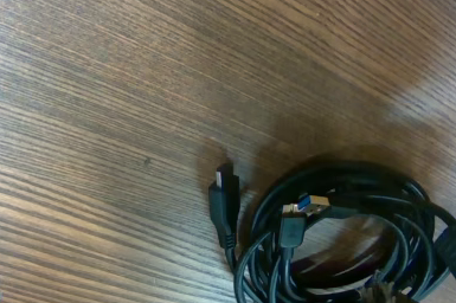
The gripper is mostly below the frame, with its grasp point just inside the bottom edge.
Say how far the tool tip is from the plug at (224, 187). No need to be exact. 12 centimeters
